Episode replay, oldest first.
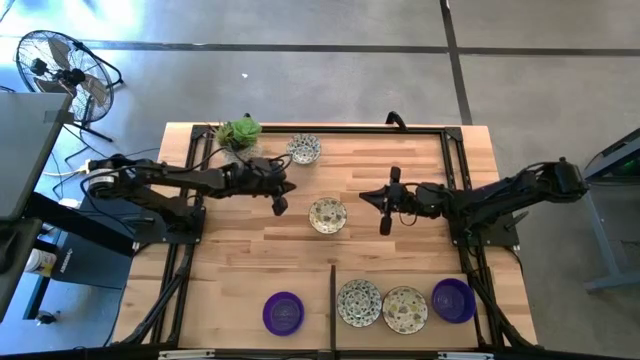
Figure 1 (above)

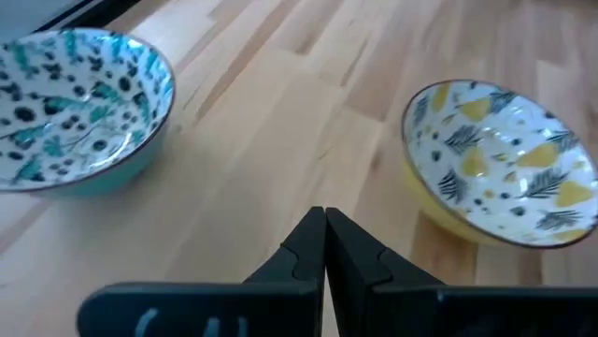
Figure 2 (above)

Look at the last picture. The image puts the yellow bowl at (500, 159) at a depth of 22.4 centimetres.
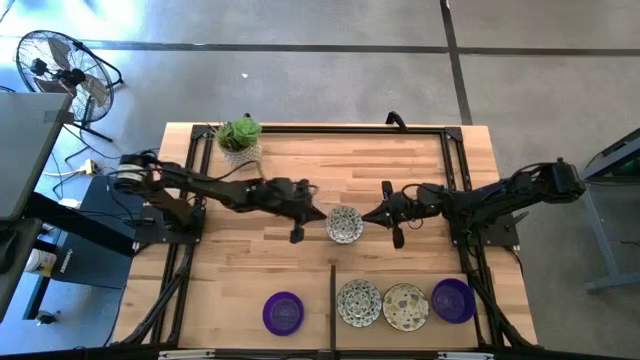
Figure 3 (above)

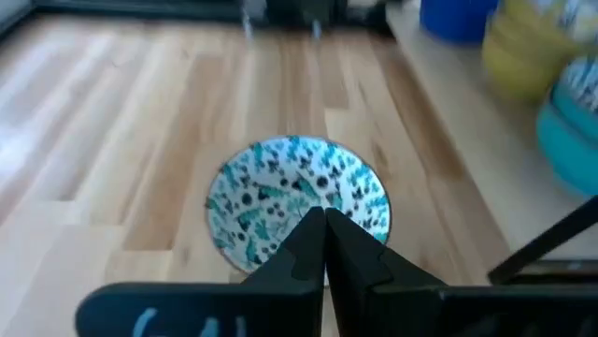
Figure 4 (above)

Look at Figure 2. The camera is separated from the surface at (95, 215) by 18.3 centimetres.
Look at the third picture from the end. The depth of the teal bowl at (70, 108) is 21.1 centimetres.
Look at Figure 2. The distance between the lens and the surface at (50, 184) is 13.7 centimetres.
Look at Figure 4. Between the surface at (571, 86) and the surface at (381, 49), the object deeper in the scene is the surface at (381, 49).
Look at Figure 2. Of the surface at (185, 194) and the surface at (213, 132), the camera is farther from the surface at (213, 132).
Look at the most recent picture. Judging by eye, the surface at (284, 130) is 29.1 centimetres from the camera.
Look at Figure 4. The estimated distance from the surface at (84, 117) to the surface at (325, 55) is 26.9 centimetres.
